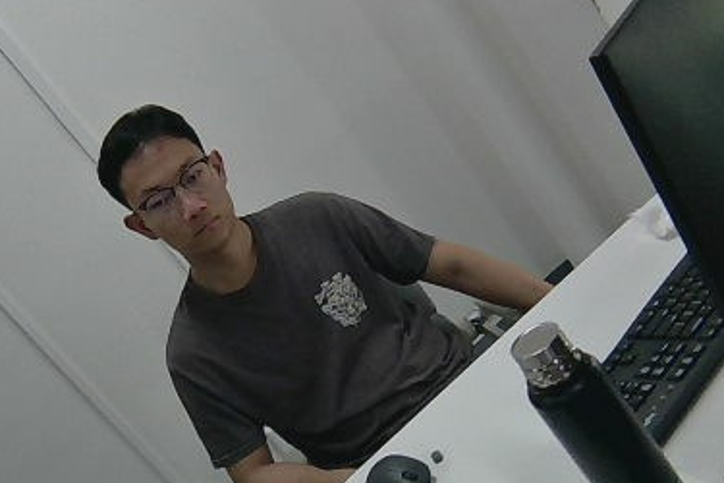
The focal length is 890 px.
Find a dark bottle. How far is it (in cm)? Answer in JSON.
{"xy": [570, 391], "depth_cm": 77.5}
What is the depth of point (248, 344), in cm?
156.8
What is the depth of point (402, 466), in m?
1.15
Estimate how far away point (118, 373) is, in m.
2.39
